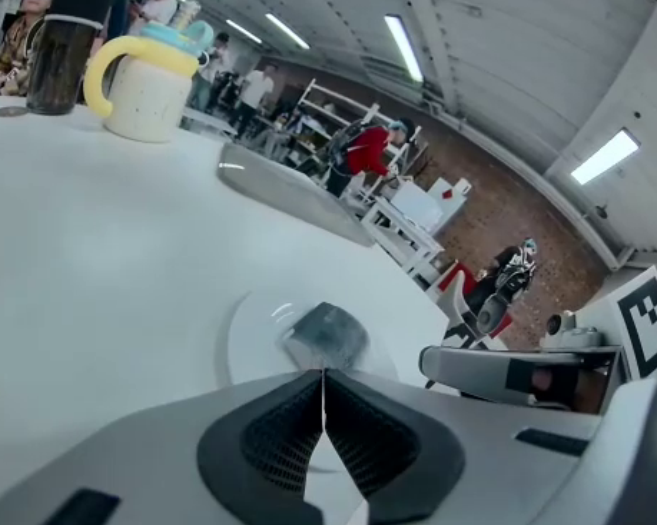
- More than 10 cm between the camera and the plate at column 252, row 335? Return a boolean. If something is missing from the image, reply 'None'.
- true
